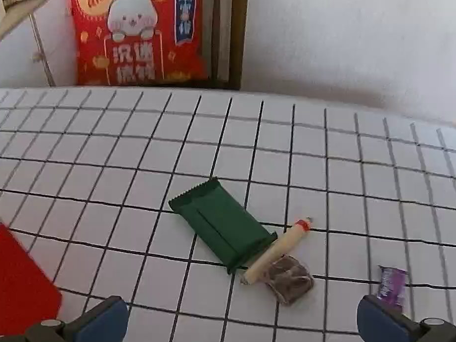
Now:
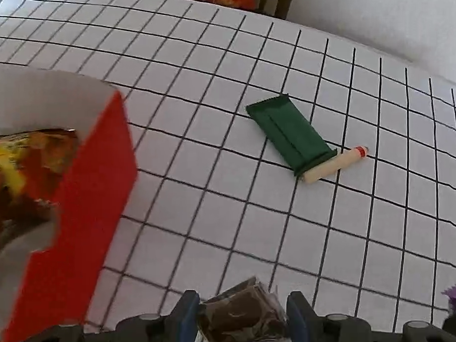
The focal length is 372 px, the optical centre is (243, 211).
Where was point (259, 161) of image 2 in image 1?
[189, 262]
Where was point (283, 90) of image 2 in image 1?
[212, 173]
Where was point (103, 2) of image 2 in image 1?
[30, 104]
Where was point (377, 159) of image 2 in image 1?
[328, 231]
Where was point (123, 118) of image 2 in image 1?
[15, 247]
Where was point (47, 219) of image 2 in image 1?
out of view
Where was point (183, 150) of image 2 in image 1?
[107, 262]
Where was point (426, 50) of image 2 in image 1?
[390, 84]
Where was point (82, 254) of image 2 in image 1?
out of view
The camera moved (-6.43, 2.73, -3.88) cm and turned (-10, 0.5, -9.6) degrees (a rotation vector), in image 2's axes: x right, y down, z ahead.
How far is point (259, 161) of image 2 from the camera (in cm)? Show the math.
Match in image 1: (189, 262)
Lens distortion: small
With the camera's turn undone = (189, 262) rotated by (10, -0.5, 9.6) degrees = (184, 187)
Disparity in x = 184 - 259 = -75 px
Pixels from centre = 184 - 243 = -59 px
Depth = (focal length × move right - pixels from centre × move ahead) / disparity = (372 × (-6.43) - (-59) × (-3.88)) / (-75) = (-2391.96 - 228.92) / (-75) = -2620.88 / (-75) = 34.9 cm
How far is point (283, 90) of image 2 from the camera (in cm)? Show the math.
Match in image 1: (212, 173)
Lens distortion: too large to triangulate
Estimated depth ≈ 38.8 cm
